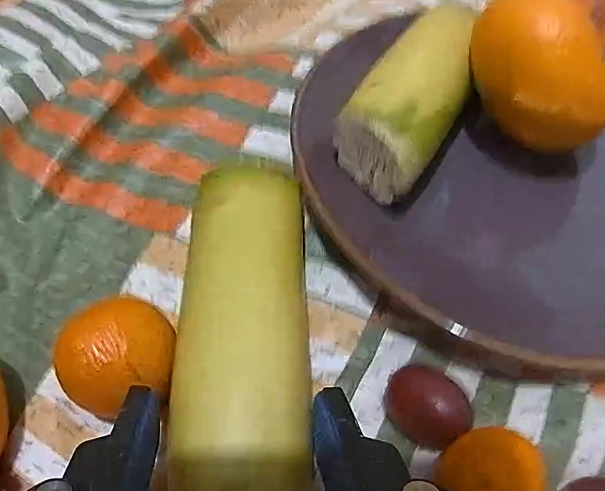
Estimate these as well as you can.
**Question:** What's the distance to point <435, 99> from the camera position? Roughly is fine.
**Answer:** The camera is separated from point <435, 99> by 16 centimeters.

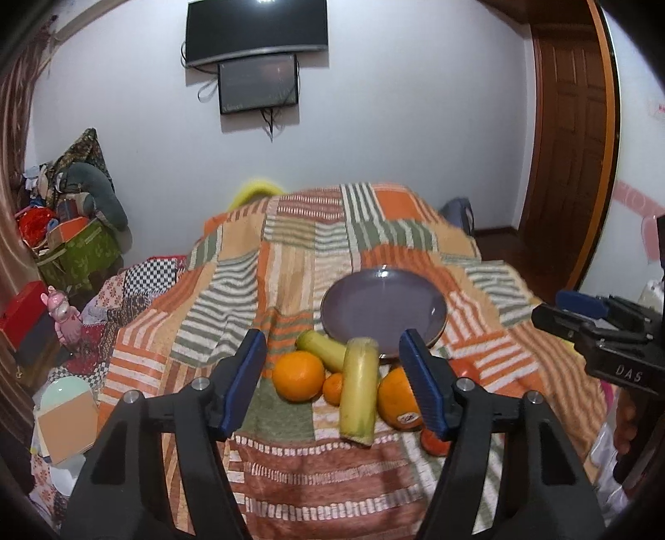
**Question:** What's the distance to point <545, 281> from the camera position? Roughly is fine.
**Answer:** The camera is separated from point <545, 281> by 139 centimeters.

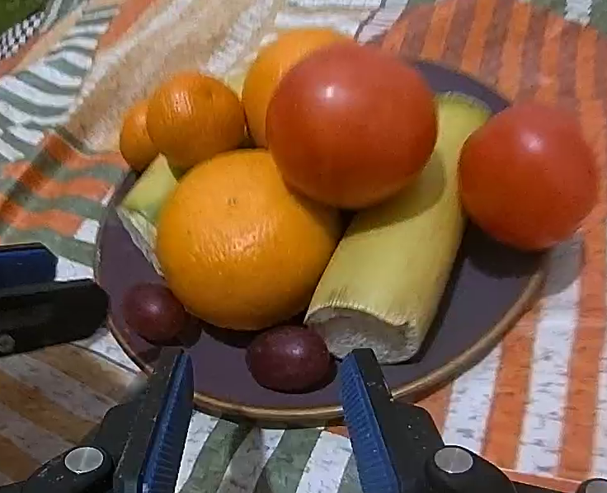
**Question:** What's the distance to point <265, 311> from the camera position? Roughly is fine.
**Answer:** The camera is separated from point <265, 311> by 16 centimeters.

